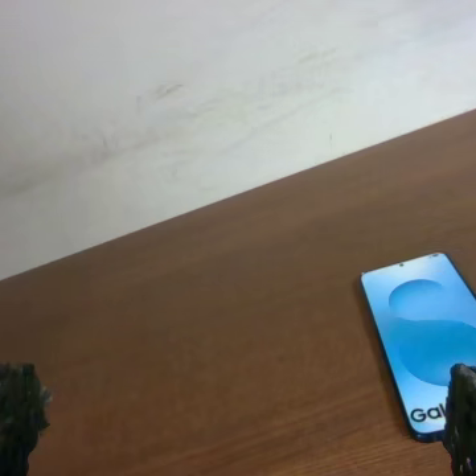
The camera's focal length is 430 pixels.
forward TCP travel left to the phone located at column 438, row 329 (mm) ... 170
required lateral move for the phone located at column 438, row 329 ... right
